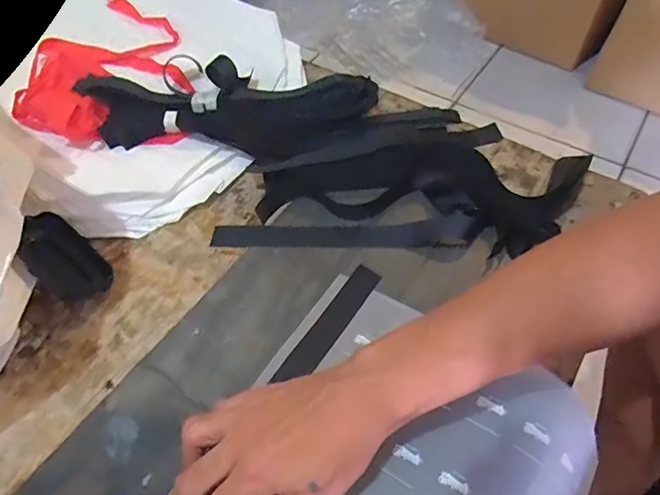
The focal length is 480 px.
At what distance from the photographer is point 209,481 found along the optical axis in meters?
0.304

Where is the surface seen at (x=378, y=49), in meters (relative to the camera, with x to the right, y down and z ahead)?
(0.147, -0.597, 1.448)

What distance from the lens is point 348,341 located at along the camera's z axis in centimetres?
41.0

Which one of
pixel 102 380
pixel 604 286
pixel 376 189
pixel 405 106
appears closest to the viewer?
pixel 604 286

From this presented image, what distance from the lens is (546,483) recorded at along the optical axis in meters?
0.336

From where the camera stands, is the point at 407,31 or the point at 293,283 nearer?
the point at 293,283

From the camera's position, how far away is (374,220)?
47.7cm

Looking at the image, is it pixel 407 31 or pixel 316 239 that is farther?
pixel 407 31

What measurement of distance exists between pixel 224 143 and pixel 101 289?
0.648 ft

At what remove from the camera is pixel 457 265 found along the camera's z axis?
0.453 meters

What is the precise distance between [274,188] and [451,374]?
294 mm

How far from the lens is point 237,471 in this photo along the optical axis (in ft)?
0.980

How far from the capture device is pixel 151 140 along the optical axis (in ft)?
1.719

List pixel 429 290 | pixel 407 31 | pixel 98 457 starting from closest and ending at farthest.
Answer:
pixel 98 457, pixel 429 290, pixel 407 31

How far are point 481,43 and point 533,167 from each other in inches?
37.70

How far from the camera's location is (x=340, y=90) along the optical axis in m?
0.545

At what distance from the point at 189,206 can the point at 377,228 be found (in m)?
0.196

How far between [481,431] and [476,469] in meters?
0.027

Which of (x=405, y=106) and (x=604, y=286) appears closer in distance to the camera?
(x=604, y=286)

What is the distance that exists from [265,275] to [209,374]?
106 millimetres

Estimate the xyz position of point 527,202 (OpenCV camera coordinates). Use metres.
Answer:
(0.191, -0.043, 0.465)

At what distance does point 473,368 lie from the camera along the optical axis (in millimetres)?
294

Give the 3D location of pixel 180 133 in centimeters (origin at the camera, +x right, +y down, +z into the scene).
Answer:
(-16.4, -12.5, 52.6)
